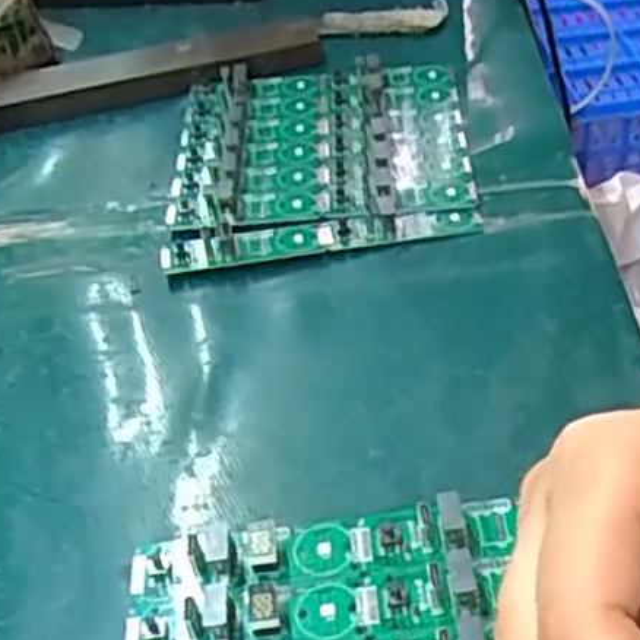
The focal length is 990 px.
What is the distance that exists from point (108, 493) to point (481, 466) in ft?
0.422

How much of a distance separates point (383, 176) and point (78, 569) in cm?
22.1

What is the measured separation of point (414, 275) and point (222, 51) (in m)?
0.203

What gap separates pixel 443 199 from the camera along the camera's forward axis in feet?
1.467

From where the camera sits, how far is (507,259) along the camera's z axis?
1.359 feet

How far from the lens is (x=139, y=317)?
414mm

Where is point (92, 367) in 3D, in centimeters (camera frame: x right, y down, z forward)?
(-8.7, 1.9, 39.4)

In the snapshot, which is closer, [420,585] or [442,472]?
[420,585]

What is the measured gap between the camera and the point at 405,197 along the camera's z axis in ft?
1.470

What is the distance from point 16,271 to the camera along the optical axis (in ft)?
1.455

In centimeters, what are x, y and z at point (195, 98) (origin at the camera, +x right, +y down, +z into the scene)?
(-6.2, -11.3, 52.7)

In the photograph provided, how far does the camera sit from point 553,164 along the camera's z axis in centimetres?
46.4

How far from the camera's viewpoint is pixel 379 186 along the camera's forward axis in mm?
446

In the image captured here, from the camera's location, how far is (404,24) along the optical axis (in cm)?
57.7

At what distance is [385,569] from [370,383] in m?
0.094

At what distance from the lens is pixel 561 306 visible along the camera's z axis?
1.284 feet

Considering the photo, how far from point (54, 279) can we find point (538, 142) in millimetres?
232

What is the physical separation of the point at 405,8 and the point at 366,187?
0.181m

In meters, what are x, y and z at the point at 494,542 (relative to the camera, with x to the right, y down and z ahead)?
(0.053, 0.067, 0.292)
